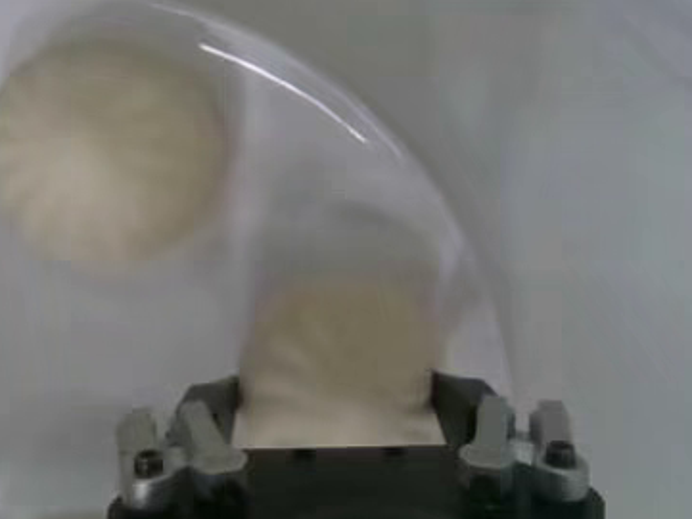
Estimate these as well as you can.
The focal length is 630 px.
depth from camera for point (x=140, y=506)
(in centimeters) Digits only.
14.0

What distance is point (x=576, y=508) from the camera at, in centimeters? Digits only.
14.6

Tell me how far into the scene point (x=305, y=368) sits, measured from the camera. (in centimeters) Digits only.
23.3

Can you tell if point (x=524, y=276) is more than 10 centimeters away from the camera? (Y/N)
Y

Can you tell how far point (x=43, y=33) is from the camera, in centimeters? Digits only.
21.8

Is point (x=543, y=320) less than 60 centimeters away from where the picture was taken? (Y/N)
Y

